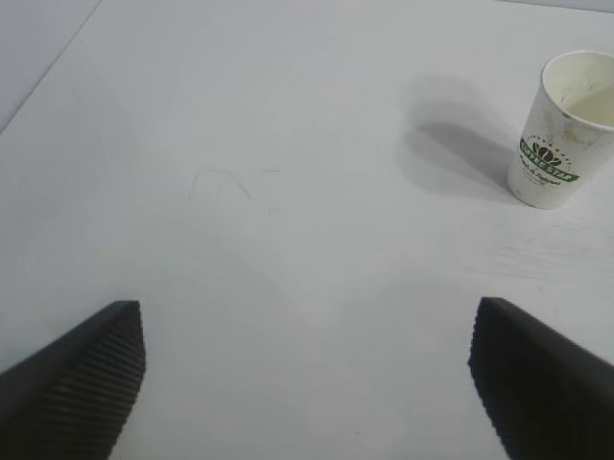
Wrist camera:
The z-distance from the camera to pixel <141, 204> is 45.6cm.
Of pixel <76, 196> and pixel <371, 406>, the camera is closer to pixel <371, 406>.
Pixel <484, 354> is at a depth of 11.9cm.
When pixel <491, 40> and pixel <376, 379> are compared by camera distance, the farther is pixel <491, 40>.
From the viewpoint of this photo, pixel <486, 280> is 41.0cm away.
